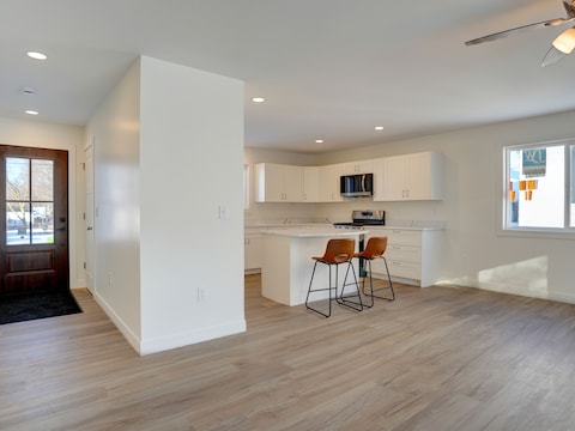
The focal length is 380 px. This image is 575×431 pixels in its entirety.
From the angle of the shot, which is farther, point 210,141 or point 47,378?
point 210,141

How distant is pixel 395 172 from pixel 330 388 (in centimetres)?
450

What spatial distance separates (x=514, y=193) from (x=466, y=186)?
65 centimetres

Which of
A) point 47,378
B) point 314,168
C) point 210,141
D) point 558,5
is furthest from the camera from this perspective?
point 314,168

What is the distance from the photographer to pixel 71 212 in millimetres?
5579

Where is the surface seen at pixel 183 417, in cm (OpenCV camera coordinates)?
(-60, 117, 220)

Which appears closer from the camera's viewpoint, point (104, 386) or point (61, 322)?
point (104, 386)

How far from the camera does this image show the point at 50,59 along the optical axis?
3115 millimetres

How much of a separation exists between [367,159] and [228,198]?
13.8 ft

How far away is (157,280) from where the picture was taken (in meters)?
3.18

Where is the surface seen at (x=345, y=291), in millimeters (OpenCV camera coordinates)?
(791, 1032, 5118)

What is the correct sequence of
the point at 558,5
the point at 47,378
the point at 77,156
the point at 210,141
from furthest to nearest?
the point at 77,156
the point at 210,141
the point at 47,378
the point at 558,5

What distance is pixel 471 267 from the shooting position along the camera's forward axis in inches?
221

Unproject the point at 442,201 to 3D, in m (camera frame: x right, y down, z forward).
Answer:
(2.49, -0.22, 6.00)

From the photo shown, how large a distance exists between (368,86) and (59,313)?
418 centimetres

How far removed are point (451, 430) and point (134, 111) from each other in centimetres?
320

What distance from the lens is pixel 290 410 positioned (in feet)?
7.43

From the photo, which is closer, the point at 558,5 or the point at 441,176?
the point at 558,5

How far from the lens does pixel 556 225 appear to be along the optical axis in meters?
4.88

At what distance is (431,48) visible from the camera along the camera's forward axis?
2.84 meters

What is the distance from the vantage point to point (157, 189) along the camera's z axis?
317cm

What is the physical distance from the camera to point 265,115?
493cm

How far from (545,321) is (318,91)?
11.1 feet
